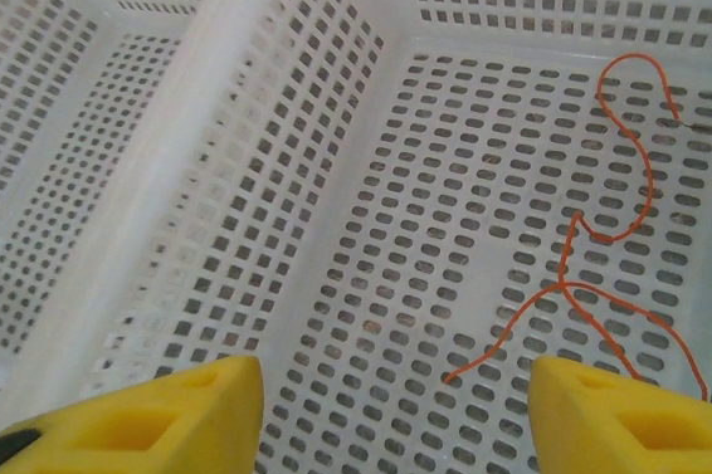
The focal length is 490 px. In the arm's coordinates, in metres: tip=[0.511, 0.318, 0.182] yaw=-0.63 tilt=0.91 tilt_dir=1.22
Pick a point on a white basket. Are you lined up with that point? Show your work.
White basket: at (369, 147)
Going straight down, the gripper lands at: (506, 396)
Gap right in the picture ≈ -0.068 m
Gap up in the picture ≈ 0.137 m
Picture right, in the arm's axes = (cos(yaw), sin(yaw)) = (cos(-0.63), sin(-0.63)) = (0.808, -0.589)
Picture up, in the arm's axes = (-sin(yaw), cos(yaw)) = (0.589, 0.808)
Move = gap right · picture right + gap up · picture up = -0.068 · (0.808, -0.589) + 0.137 · (0.589, 0.808) = (0.026, 0.151) m
Target = tip + move = (0.511, 0.318) + (0.026, 0.151) = (0.537, 0.469) m
Distance to move = √(0.026² + 0.151²) = 0.153 m
Lined up (within 0.02 m)? 0.153 ≥ 0.02, so no
